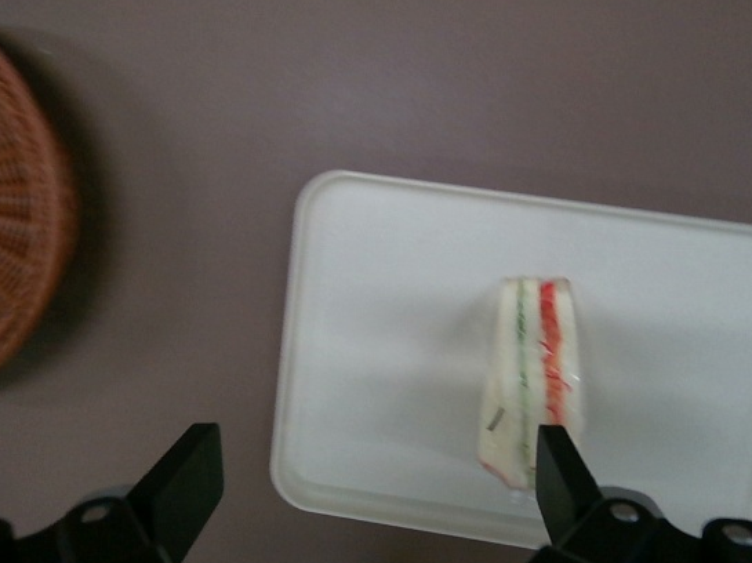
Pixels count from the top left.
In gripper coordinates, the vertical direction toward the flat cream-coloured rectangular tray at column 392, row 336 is down.
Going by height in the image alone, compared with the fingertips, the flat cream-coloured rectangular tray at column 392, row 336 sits higher.
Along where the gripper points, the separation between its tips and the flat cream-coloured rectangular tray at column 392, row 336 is 23.8 cm.
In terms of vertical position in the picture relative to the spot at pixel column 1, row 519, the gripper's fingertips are further up.
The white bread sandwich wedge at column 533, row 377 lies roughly 21.6 cm from the fingertips.
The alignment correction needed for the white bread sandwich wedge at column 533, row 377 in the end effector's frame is 8.7 cm to the right and 5.9 cm down.
